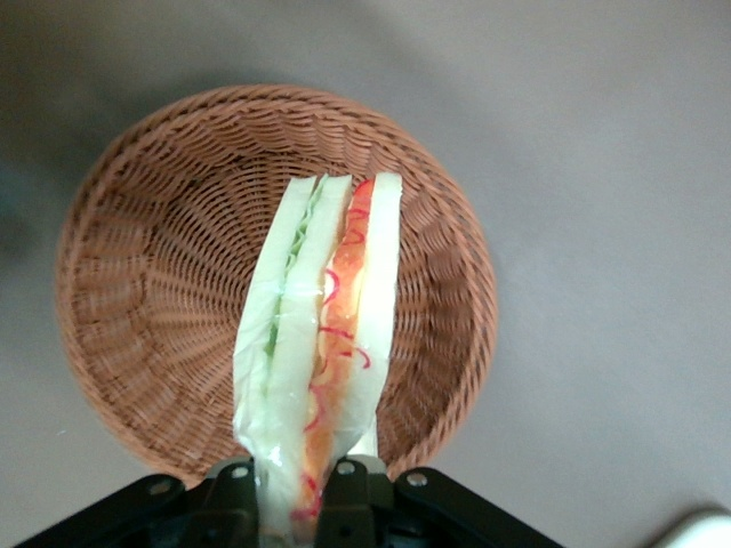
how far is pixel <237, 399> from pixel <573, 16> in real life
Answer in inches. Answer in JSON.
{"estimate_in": 12.7}

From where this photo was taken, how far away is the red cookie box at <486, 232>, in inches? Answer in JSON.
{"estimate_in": null}

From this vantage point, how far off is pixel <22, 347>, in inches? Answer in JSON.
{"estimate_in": 14.1}

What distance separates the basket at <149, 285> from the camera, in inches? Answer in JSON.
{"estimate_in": 13.0}

